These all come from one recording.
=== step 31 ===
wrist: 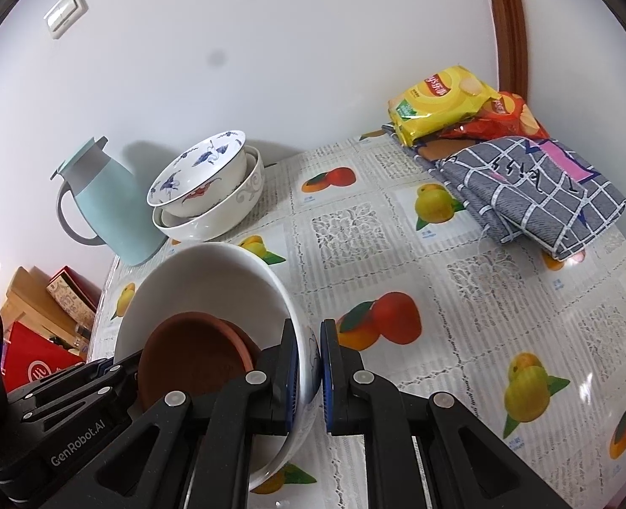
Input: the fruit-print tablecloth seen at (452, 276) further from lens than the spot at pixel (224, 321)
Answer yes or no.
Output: yes
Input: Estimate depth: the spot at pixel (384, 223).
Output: 11.9 inches
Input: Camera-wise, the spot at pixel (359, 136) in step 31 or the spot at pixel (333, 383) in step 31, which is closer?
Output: the spot at pixel (333, 383) in step 31
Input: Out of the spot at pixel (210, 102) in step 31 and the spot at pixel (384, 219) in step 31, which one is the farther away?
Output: the spot at pixel (210, 102) in step 31
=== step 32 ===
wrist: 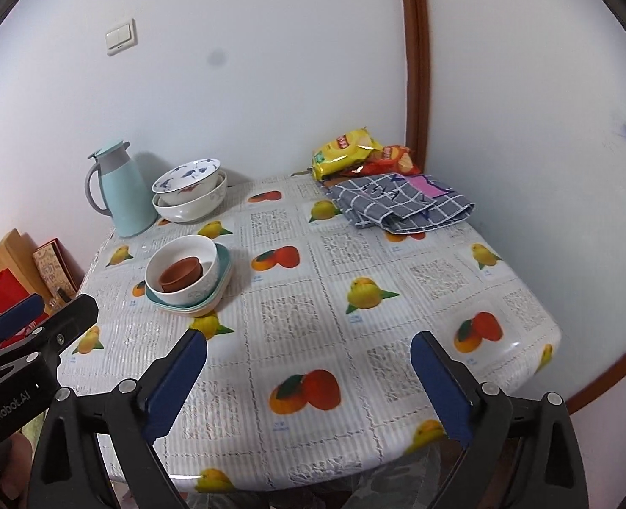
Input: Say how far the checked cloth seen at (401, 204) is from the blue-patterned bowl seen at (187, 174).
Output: 21.4 inches
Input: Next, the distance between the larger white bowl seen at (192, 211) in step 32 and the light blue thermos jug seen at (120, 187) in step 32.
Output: 8.2 inches
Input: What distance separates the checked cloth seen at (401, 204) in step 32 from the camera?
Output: 20.0 inches
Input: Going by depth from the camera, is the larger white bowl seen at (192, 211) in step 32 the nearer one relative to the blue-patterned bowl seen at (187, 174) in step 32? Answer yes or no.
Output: yes
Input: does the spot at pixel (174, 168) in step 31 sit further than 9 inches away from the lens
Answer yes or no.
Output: yes
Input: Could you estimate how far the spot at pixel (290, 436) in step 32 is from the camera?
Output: 9.2 inches
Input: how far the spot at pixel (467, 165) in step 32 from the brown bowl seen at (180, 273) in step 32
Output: 28.0 inches
